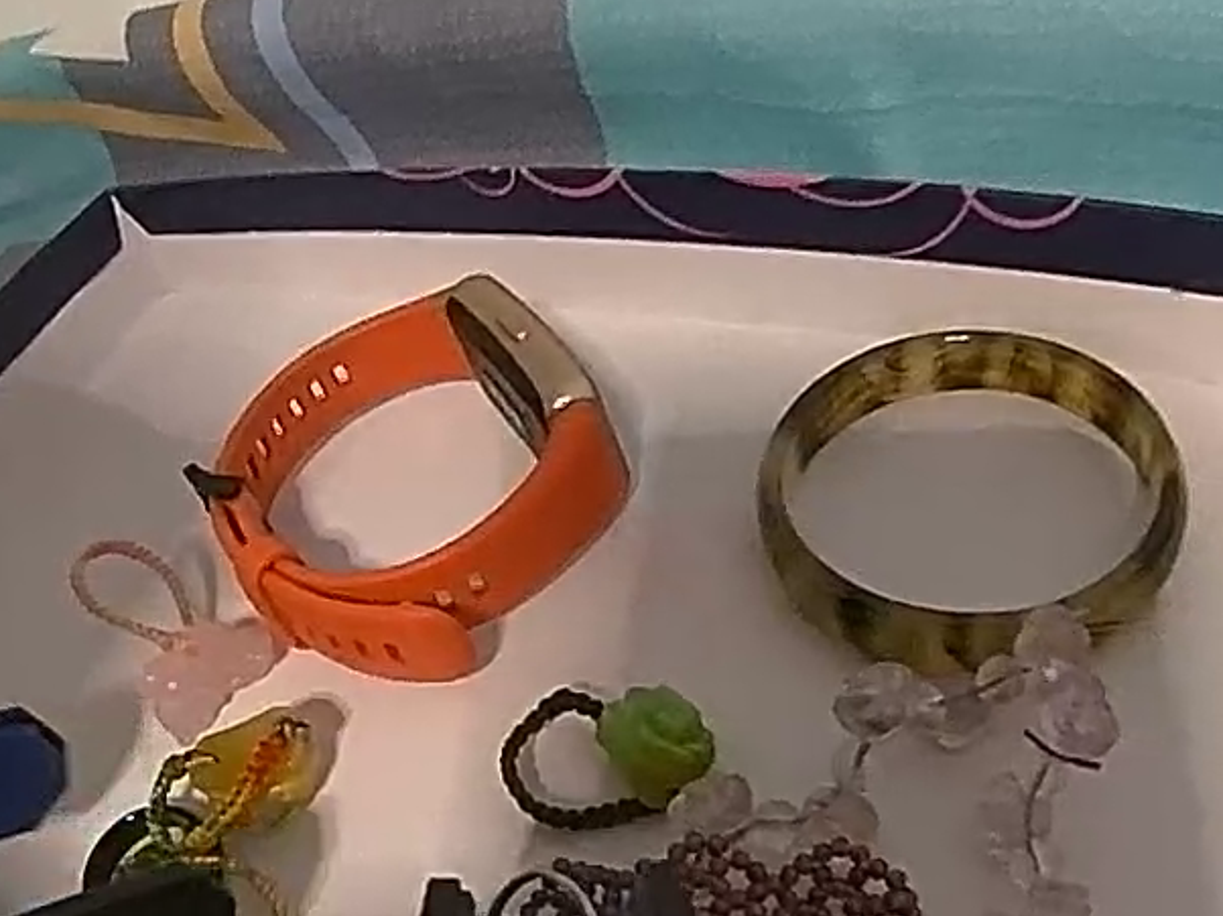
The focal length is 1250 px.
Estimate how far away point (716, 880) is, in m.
0.14
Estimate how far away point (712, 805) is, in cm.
14.5
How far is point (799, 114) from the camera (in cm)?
24.1
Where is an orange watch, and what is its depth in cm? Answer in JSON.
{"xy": [407, 620], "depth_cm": 16.4}
